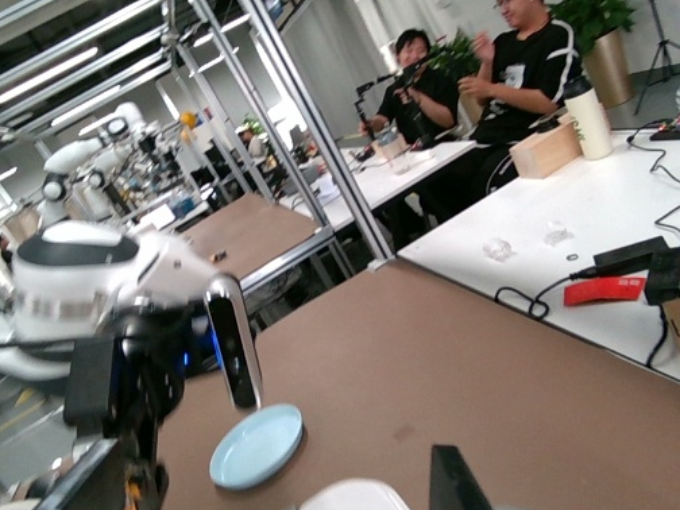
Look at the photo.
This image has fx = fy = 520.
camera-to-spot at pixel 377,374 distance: 95.5 cm
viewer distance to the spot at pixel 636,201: 106.5 cm
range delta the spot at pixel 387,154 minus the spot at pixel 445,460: 229.4 cm
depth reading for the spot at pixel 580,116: 132.9 cm
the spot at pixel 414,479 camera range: 68.2 cm
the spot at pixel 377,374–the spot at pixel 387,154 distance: 163.1 cm
